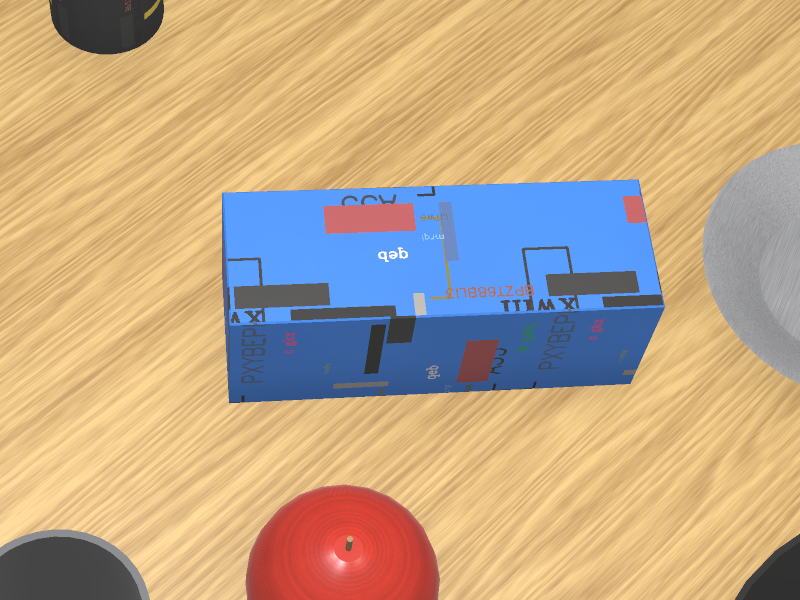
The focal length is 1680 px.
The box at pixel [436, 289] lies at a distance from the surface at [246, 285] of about 0.085 m.
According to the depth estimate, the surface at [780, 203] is 0.883 m from the camera.
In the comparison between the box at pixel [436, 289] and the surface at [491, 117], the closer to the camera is the box at pixel [436, 289].
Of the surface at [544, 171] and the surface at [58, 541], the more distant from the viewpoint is the surface at [544, 171].
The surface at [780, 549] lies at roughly 0.744 m from the camera.
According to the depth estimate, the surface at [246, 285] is 0.750 m from the camera.
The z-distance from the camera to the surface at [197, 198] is 0.863 m.
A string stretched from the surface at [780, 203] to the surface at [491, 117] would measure 0.160 m.
